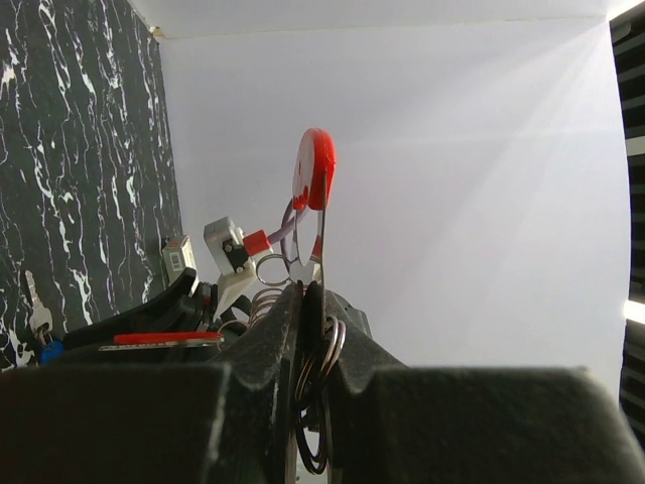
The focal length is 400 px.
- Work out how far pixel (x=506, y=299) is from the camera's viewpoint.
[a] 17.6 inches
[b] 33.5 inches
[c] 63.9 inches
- b
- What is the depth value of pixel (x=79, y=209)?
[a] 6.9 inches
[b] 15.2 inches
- b
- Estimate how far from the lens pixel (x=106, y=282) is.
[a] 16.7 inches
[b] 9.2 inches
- a
